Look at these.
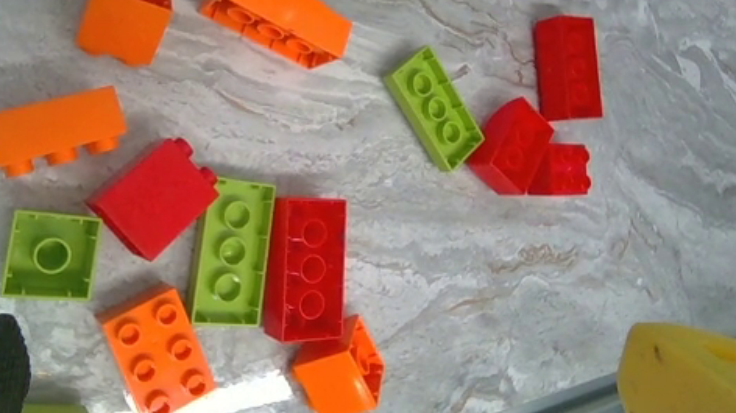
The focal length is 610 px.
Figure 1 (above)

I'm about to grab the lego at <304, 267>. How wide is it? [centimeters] From the image, the width of the lego at <304, 267> is estimated at 4 centimeters.
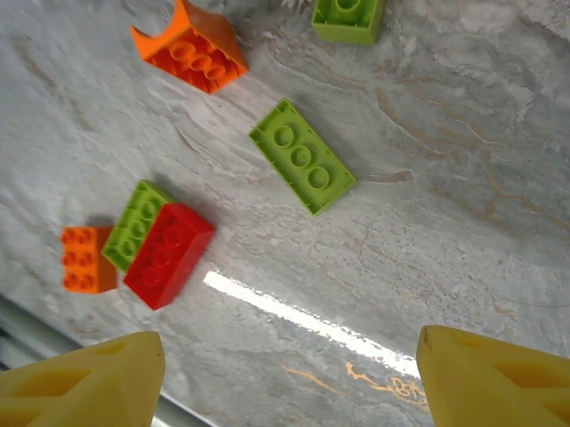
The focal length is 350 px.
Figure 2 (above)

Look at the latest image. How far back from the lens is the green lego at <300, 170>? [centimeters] The green lego at <300, 170> sits 20 centimeters from the camera.
